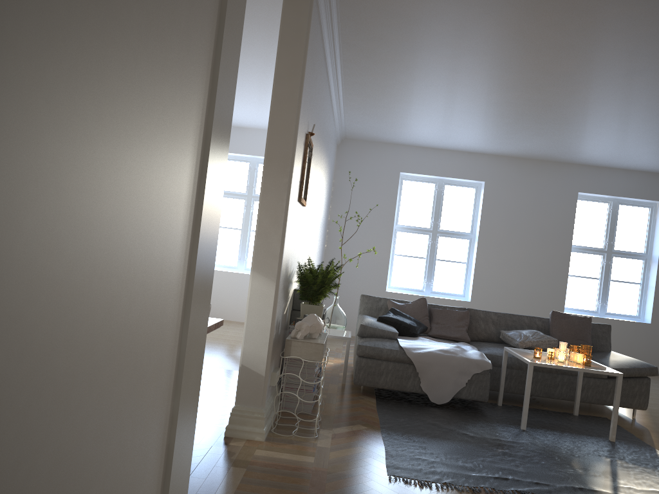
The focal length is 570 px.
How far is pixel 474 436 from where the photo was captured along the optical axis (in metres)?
3.83

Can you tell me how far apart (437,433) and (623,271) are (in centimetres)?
573

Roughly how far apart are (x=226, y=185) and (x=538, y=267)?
466 centimetres

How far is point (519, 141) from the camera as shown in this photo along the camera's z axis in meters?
7.06

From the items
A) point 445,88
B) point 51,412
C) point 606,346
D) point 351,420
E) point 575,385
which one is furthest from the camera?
point 606,346

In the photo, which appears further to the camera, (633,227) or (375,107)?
(633,227)

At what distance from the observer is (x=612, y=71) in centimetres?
443

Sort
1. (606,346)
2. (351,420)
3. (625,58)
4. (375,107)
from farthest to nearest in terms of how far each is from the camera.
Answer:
1. (375,107)
2. (606,346)
3. (625,58)
4. (351,420)

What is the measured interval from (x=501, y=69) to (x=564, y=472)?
3.11 meters

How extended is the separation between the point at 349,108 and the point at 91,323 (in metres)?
6.09

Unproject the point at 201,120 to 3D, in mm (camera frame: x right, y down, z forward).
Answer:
(-226, -239, 1008)

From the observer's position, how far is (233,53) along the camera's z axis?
3.72ft

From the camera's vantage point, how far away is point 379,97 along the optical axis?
590 centimetres

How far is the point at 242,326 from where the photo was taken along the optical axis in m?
7.79

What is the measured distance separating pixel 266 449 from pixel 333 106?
3.99 meters

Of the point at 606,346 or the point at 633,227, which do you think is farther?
the point at 633,227

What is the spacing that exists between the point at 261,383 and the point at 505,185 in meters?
5.82

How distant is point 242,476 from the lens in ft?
8.97

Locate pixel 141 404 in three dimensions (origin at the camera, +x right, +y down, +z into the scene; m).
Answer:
(-0.29, 0.23, 0.87)

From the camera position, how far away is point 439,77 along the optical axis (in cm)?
506

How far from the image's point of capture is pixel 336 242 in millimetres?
8161

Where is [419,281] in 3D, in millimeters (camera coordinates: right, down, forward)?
(1315, 372, 8358)

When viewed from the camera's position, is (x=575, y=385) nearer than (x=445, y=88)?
Yes
